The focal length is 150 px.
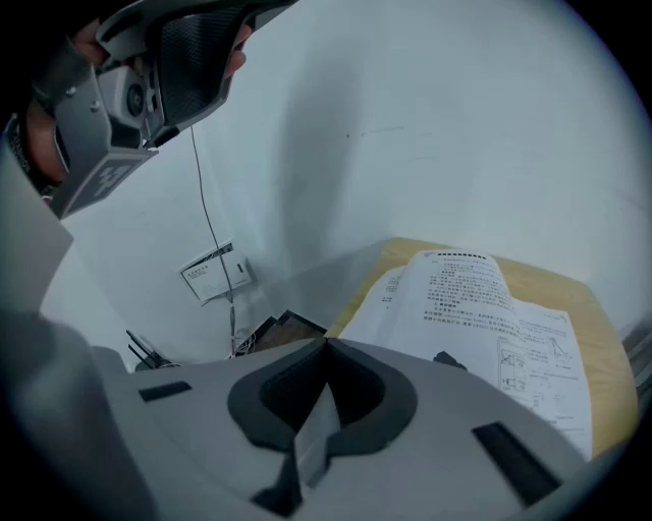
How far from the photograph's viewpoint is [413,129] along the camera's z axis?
234mm

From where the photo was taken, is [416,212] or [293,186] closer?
[416,212]

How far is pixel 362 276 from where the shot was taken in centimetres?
50.4

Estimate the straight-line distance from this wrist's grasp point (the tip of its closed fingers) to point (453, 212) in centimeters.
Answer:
36.0

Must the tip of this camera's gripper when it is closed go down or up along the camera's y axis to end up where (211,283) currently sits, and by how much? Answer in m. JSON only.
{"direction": "down", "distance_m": 0.066}

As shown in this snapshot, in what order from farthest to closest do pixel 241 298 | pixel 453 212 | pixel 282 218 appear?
pixel 241 298 → pixel 282 218 → pixel 453 212

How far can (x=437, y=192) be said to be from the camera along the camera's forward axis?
27.4 centimetres

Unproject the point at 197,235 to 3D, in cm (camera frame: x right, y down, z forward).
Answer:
(-61.9, -11.2, 59.7)

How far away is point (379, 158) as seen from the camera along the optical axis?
0.303 m

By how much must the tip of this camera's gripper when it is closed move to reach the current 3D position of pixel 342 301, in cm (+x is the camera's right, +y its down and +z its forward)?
(6.8, 12.3, 51.7)

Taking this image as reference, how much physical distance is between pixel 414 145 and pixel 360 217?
0.712 ft

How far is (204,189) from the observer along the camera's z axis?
0.573m

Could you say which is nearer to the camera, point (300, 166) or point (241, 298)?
point (300, 166)

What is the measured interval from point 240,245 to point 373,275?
0.753 metres

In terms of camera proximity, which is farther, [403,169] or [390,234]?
[390,234]

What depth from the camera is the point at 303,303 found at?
811 mm

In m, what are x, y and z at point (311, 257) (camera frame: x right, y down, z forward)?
(-0.065, -0.005, 0.590)

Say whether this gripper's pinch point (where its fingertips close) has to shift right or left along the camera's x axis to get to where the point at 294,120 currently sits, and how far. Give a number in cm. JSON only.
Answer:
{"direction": "left", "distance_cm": 8.6}

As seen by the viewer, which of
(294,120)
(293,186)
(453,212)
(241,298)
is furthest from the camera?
(241,298)

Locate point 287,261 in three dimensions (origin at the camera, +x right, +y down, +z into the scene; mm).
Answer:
(-182, 8, 685)

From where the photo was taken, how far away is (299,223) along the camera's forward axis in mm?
535

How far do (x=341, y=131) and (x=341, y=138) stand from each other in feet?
0.057

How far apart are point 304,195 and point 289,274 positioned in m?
0.399

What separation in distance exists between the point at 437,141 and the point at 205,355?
4.347 ft

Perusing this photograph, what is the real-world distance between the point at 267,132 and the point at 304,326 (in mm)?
1036

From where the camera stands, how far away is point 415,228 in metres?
0.340

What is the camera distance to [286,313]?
3.276 ft
